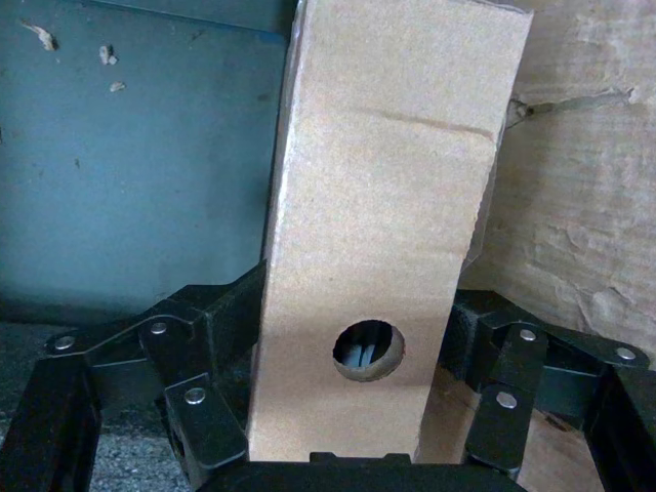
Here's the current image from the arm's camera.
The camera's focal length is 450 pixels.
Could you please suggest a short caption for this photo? Gripper around a cardboard box
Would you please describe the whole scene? A long, brown cardboard box with a round hole sits between the two black fingers of a gripper. To the left is a blue-green surface with a few pale scraps on it, and to the right is a wrinkled brown surface that looks like cardboard. A speckled grey surface shows at the lower left.
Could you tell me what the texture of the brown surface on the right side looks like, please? It looks wrinkled and creased, with a torn or dented mark near the top.
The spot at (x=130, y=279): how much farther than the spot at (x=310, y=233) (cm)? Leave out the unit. 16.8
